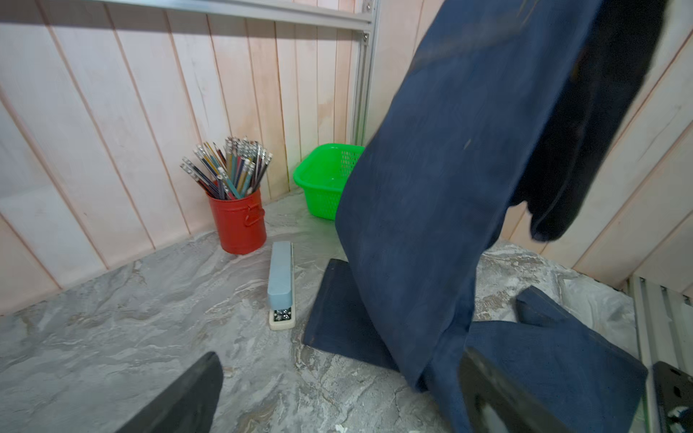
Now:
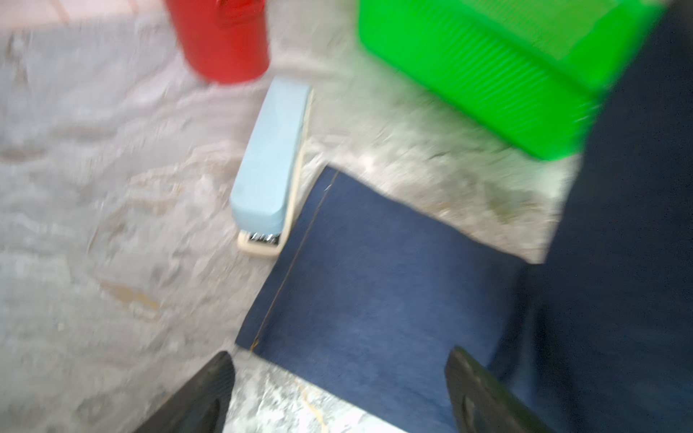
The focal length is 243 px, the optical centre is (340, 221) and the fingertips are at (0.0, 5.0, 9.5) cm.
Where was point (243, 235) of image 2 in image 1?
[271, 319]
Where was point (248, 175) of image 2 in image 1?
[272, 282]
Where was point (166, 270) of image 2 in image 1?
[232, 351]
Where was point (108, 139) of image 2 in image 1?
[190, 296]
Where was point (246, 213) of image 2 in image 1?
[275, 295]
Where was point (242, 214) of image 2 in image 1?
[273, 297]
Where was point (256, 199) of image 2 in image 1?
[279, 289]
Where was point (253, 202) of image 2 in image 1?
[278, 290]
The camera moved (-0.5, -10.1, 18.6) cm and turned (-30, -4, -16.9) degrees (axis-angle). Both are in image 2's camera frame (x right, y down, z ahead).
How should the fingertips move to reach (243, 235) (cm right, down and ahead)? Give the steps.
In image 1: (271, 319)
Lens distortion: small, but non-square pixels can throw off triangulation
Depth ~ 19.3 cm
Right of the camera = (x - centre x) * depth / focal length = (243 - 340) * 19.3 / 243 = -7.7 cm
Down from the camera = (y - centre y) * depth / focal length = (235 - 221) * 19.3 / 243 = 1.1 cm
Offset = (right, down, depth) - fingertips = (-7.7, 1.1, 19.3) - (0.0, 5.0, 9.5) = (-7.7, -3.9, 9.8) cm
Would the fingertips close on that exact spot? no
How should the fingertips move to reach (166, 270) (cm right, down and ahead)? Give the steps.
In image 1: (232, 351)
Lens distortion: small, but non-square pixels can throw off triangulation
Depth ~ 18.3 cm
Right of the camera ~ -13.1 cm
Down from the camera ~ 3.5 cm
Offset = (right, down, depth) - fingertips = (-13.1, 3.5, 18.3) - (0.0, 5.0, 9.5) = (-13.1, -1.5, 8.8) cm
Would the fingertips close on that exact spot? no
